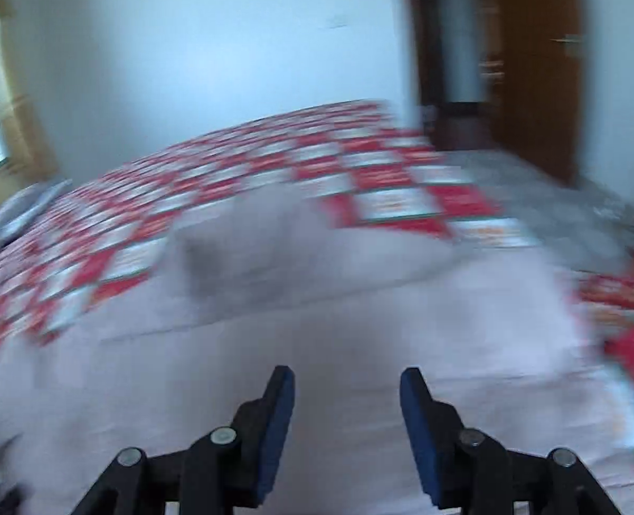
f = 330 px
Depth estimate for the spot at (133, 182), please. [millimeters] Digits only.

921

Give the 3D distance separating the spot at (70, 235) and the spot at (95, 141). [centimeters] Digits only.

169.6

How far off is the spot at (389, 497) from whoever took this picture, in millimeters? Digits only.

121

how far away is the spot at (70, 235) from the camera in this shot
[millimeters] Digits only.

682

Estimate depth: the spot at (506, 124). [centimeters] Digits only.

207.5

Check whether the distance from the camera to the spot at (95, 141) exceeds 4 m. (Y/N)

N.

